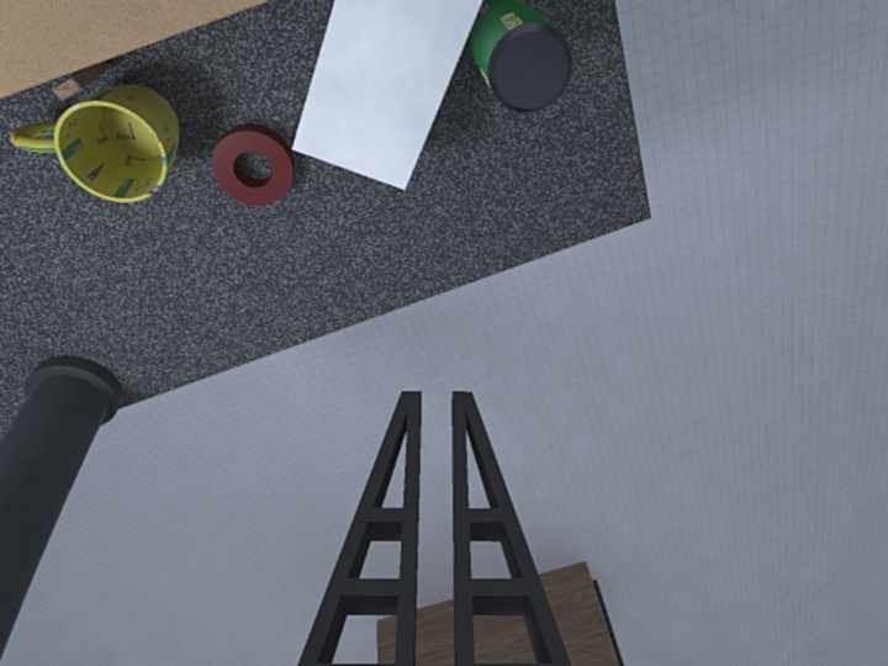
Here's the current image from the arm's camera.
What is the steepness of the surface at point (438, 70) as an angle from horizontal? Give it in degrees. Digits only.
0
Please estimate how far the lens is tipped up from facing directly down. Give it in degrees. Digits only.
38
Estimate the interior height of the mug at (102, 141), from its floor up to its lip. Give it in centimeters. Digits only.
7
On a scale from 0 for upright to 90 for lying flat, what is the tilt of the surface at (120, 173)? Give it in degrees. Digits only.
6
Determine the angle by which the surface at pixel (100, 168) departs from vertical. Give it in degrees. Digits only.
5
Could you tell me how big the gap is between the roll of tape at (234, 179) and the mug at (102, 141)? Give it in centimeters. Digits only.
3
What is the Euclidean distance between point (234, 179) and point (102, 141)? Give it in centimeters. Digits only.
10
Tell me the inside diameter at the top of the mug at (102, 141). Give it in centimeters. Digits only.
7
